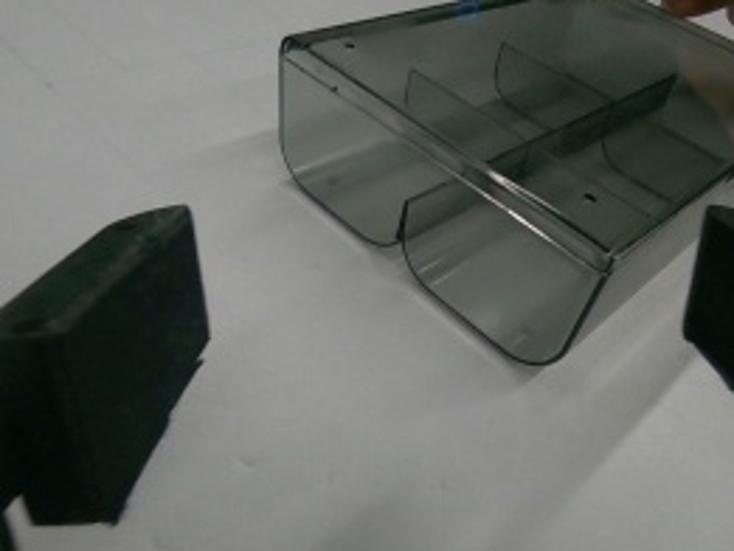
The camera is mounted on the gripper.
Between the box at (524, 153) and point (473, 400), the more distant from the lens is the box at (524, 153).
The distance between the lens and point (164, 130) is 231 mm.
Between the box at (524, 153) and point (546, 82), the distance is 110 mm.
